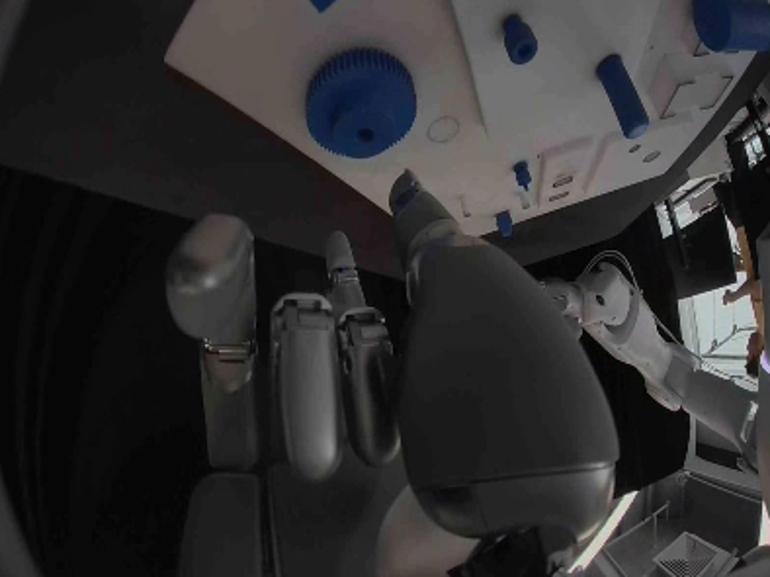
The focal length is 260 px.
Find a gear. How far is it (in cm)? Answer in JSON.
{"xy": [360, 98], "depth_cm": 11.4}
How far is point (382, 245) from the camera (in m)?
0.363
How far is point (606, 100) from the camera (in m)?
0.145
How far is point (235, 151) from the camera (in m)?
0.150
